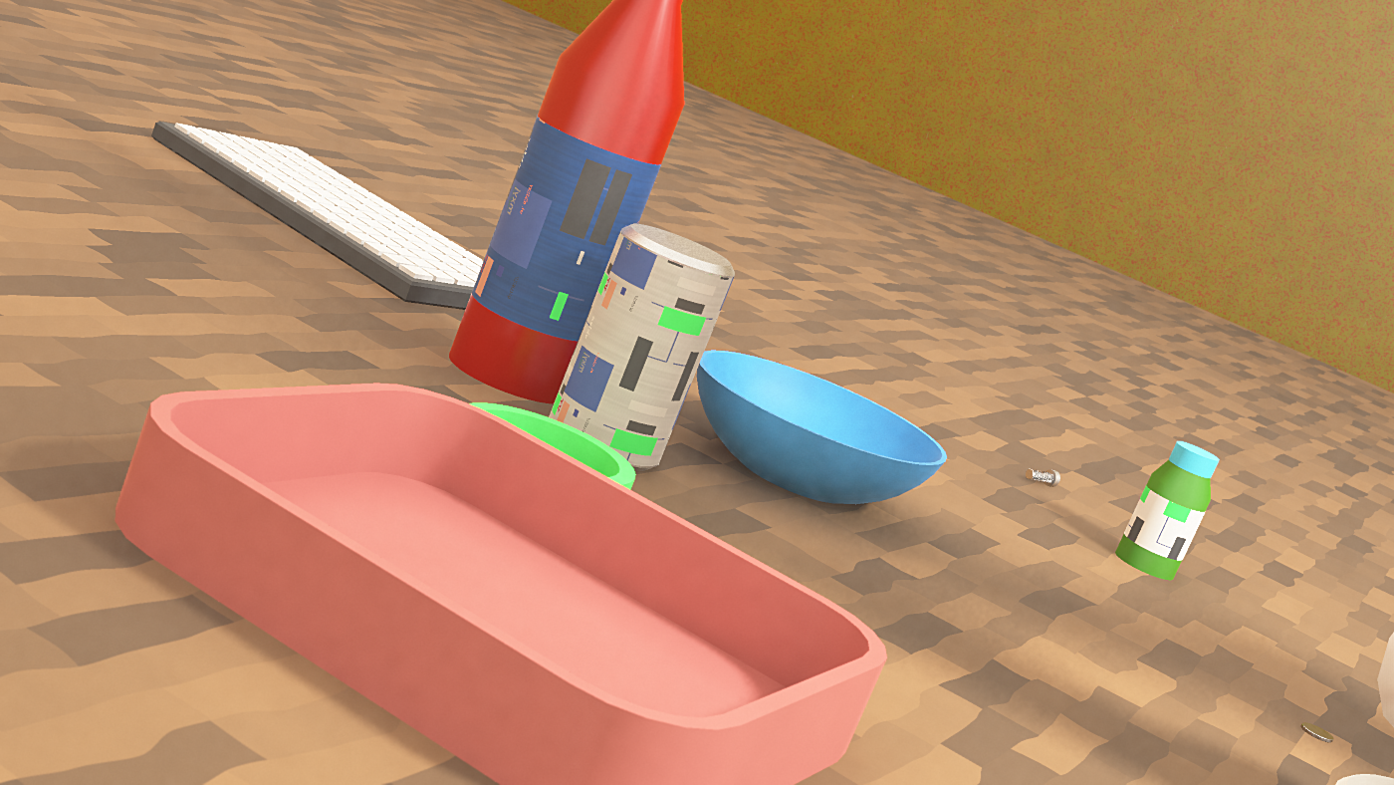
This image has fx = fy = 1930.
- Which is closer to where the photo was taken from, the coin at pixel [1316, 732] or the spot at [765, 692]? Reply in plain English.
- Between the coin at pixel [1316, 732] and the spot at [765, 692], the lens is nearest to the spot at [765, 692].
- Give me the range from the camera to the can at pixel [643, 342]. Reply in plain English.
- The can at pixel [643, 342] is at a depth of 1023 mm.
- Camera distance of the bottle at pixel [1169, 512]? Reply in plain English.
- Judging by eye, the bottle at pixel [1169, 512] is 1282 mm from the camera.
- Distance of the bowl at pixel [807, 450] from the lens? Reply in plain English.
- The distance between the lens and the bowl at pixel [807, 450] is 1090 mm.
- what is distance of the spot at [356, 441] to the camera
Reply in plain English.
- The spot at [356, 441] sits 856 mm from the camera.
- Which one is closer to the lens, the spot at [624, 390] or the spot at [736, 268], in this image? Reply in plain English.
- Depth-wise, of the spot at [624, 390] and the spot at [736, 268], the nearer is the spot at [624, 390].
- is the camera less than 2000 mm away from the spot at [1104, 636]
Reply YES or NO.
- YES
